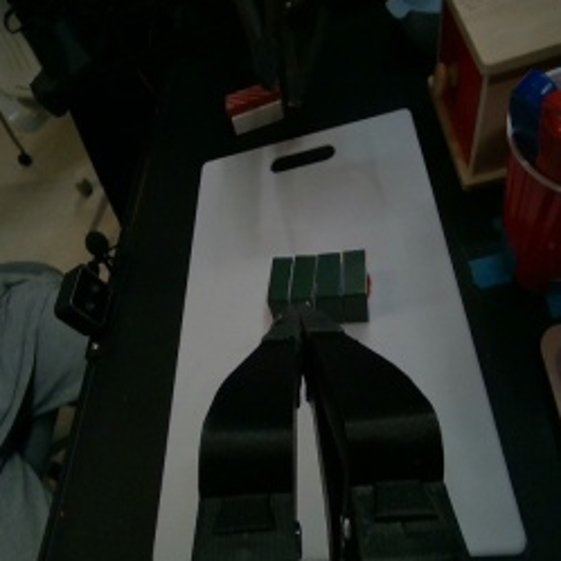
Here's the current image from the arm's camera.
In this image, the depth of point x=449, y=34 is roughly 35.7 centimeters.
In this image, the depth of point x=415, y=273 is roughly 33.9 centimeters.
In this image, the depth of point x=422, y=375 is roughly 29.5 centimeters.
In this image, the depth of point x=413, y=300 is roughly 32.7 centimeters.
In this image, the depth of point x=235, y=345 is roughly 35.8 centimeters.
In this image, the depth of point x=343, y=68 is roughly 52.8 centimeters.
